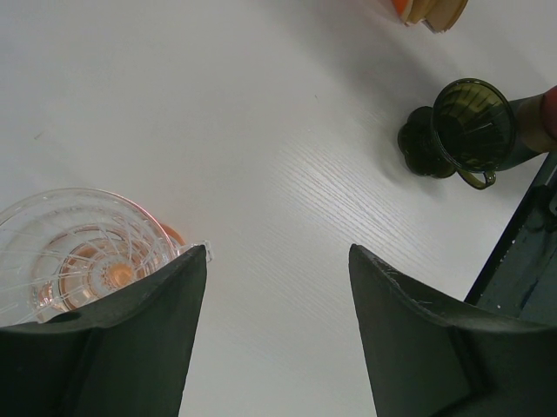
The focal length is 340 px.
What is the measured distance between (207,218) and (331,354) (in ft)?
0.710

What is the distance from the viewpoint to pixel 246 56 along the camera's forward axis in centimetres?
40.7

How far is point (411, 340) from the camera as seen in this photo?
7.9 cm

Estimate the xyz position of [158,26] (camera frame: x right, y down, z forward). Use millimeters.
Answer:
(-142, -214, 390)

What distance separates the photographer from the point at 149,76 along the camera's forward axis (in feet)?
1.259

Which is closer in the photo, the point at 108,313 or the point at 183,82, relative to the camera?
the point at 108,313

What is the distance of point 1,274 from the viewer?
0.179 meters

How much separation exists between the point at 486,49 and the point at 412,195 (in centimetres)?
24.3

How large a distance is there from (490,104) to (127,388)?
1.464 feet

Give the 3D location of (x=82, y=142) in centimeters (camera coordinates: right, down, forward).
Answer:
(-21.6, -7.5, 36.6)

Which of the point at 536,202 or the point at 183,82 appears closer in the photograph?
the point at 183,82

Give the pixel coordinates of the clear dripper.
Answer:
[83,252]

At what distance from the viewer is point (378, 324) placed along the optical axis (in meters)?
0.106

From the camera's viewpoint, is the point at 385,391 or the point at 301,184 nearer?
the point at 385,391

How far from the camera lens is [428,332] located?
70 mm

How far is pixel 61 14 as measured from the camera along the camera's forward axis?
0.371m

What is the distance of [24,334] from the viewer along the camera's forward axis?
0.044 metres

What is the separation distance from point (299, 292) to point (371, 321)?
11.51 inches
